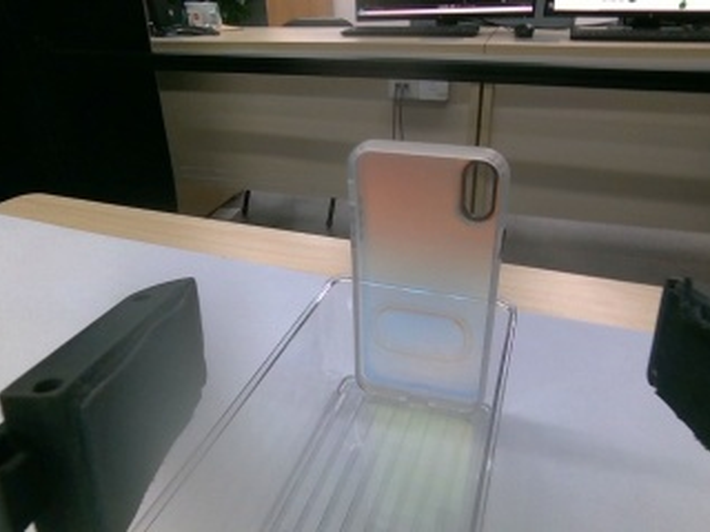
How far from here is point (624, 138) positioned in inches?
48.81

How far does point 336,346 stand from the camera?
12.78 inches

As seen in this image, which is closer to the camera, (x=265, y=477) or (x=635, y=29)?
(x=265, y=477)

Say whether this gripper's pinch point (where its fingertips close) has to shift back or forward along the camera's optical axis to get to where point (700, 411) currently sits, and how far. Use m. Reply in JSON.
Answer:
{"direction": "back", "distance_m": 0.037}

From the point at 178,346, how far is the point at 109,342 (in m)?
0.015

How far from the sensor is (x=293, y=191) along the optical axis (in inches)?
65.09

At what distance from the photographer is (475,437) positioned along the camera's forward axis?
0.254 m

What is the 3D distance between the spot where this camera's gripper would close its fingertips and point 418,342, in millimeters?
157

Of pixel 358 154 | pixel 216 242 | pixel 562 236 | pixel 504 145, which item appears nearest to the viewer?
pixel 358 154

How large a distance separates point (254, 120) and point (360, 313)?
1432mm

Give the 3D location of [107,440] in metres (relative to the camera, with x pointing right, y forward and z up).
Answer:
(-0.032, 0.065, -0.023)

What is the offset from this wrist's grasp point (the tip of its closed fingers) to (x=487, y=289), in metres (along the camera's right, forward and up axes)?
(0.050, 0.125, -0.005)

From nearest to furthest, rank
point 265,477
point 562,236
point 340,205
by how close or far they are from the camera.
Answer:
point 265,477 < point 562,236 < point 340,205

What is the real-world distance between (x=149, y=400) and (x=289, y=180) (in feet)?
5.265

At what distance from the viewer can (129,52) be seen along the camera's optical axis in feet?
4.030

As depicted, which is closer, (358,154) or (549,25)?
(358,154)

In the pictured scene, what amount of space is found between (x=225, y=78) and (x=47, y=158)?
22.64 inches

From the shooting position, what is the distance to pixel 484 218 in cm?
21.9

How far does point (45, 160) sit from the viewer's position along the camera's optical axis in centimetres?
119.6

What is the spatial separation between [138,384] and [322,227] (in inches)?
79.05

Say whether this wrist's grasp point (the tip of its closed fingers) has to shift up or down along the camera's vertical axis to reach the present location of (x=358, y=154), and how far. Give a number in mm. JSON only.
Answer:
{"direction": "up", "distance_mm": 58}

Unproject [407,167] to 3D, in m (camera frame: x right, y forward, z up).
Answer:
(0.024, 0.218, 0.045)

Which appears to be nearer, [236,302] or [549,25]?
[236,302]

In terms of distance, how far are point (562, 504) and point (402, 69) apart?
947 mm

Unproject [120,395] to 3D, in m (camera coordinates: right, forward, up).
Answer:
(-0.032, 0.068, -0.018)

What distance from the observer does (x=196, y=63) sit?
3.834ft

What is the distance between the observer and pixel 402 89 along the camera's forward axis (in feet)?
4.440
